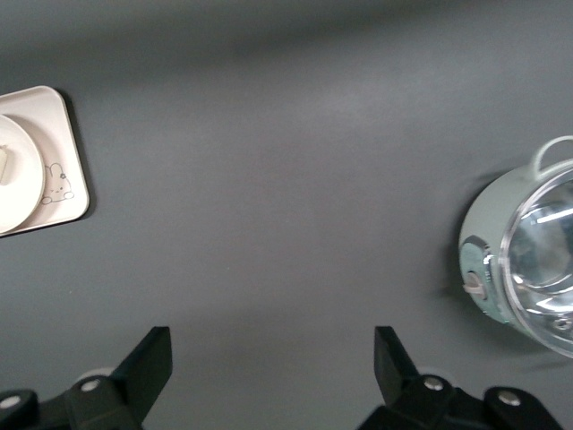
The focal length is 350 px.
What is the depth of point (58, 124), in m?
0.57
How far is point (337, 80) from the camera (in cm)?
53.5
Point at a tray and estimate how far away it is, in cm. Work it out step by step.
Pixel: (69, 170)
Opposite edges: (44, 87), (44, 227)
Size in the image = 227 - 87 = 140 px
Actual size ≈ 23.1 cm
Depth = focal length × actual size / size in the image = 350 × 23.1 / 140 = 57.8 cm
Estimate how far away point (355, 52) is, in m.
0.53
